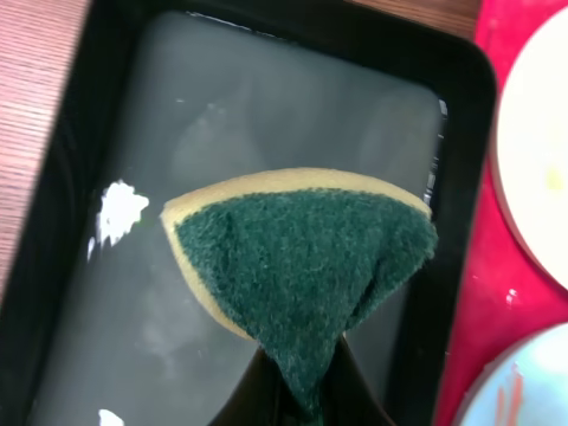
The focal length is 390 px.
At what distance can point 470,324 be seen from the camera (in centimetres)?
20.8

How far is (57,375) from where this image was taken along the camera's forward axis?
19.2 cm

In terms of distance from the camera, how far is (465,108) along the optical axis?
0.19 meters

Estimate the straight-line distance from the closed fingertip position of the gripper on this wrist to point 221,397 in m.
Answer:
0.12

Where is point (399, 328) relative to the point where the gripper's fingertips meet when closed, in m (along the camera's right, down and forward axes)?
(0.058, 0.028, 0.108)

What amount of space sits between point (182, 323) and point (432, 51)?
7.31 inches

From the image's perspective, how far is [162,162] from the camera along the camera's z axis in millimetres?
201

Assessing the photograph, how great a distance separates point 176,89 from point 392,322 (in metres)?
0.17

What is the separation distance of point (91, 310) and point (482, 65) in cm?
22.4

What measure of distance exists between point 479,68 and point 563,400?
19.2cm

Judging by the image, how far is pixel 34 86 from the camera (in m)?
0.20

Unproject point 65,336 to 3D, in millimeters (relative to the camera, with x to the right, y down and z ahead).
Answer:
(-107, 61, 193)

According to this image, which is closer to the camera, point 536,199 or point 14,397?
point 14,397

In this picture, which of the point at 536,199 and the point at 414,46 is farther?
the point at 536,199

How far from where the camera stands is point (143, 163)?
0.658ft

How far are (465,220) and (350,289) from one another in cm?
12.9

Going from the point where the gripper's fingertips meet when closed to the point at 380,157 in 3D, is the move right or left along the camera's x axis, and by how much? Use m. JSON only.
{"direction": "right", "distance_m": 0.049}

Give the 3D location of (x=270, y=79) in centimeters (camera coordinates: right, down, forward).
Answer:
(-0.7, -7.2, 20.8)

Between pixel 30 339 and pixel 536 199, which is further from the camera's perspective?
pixel 536 199

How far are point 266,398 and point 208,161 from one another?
0.15 m

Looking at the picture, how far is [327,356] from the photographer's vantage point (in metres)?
0.07

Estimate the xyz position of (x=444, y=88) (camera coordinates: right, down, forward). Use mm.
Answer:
(88, -68, 205)

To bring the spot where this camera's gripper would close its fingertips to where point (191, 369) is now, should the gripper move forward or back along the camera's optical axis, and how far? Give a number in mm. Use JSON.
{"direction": "forward", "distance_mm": 101}

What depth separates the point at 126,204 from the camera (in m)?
0.20

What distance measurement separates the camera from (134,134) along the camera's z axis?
20.1 centimetres
